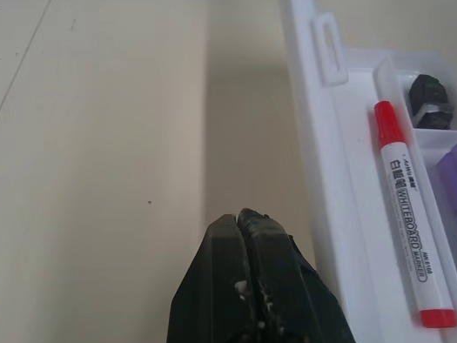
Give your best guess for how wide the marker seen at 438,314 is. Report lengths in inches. 0.5 inches.
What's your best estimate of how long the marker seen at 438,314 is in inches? 4.9 inches.
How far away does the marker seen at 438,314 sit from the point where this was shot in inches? 5.9 inches.
